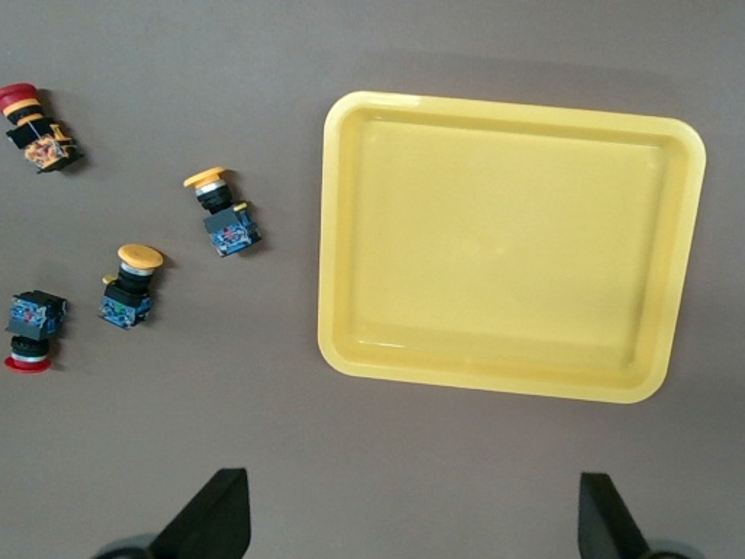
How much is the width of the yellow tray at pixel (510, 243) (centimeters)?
33.3 centimeters

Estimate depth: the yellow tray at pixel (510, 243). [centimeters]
53.5 centimeters

